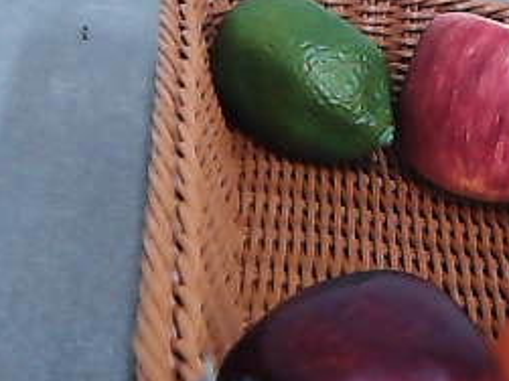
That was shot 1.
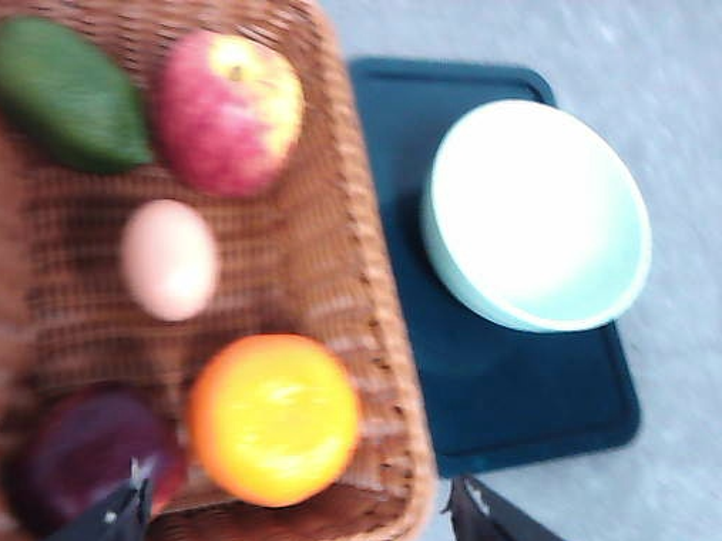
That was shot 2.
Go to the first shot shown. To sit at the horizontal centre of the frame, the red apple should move left.
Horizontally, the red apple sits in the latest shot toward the left.
